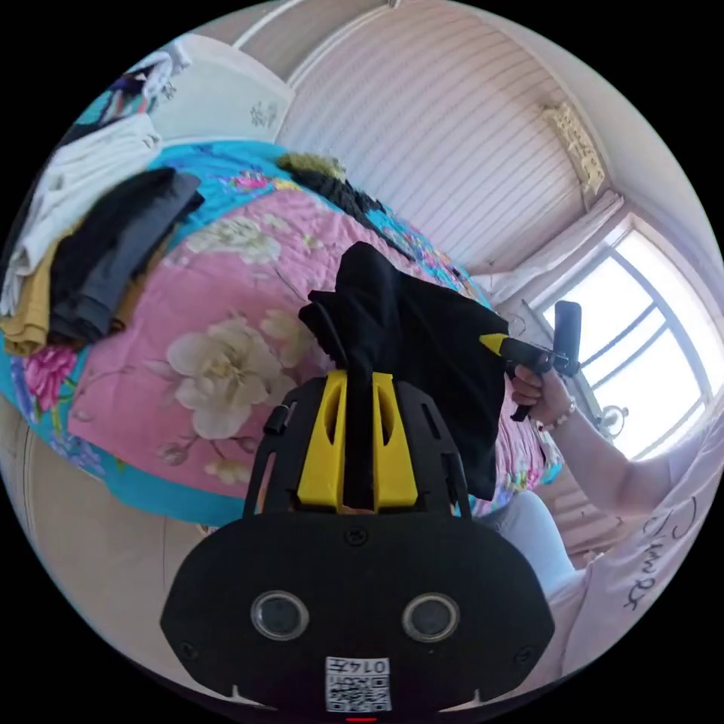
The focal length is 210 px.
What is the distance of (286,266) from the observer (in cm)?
35.0

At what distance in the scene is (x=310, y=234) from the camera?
0.479 meters

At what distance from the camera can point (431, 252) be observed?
1.480 metres

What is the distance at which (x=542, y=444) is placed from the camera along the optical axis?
76.2cm

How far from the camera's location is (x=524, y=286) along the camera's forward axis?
6.990 ft

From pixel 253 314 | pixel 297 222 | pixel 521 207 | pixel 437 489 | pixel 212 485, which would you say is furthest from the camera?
pixel 521 207

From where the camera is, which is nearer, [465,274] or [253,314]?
[253,314]

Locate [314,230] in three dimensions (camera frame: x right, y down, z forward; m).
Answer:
(-0.141, -0.382, 0.503)

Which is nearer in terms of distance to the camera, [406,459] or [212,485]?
[406,459]

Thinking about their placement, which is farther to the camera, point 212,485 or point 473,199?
point 473,199

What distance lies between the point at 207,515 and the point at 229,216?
21.77 inches

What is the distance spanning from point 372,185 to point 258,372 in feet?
7.273

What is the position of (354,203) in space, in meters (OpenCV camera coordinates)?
(-0.061, -0.867, 0.911)

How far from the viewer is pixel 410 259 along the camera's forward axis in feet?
2.981

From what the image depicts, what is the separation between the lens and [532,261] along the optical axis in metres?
1.920

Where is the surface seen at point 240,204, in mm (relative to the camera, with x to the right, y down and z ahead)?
(-328, -429, 394)

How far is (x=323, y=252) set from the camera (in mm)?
467

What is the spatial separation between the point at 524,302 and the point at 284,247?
111.41 inches

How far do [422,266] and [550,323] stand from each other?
85.66 inches

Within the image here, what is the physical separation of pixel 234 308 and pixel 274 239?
0.837ft

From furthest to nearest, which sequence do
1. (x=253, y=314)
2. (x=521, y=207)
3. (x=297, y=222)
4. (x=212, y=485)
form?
(x=521, y=207)
(x=297, y=222)
(x=253, y=314)
(x=212, y=485)

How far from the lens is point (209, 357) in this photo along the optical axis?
0.634ft

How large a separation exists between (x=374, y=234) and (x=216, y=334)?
0.833 metres
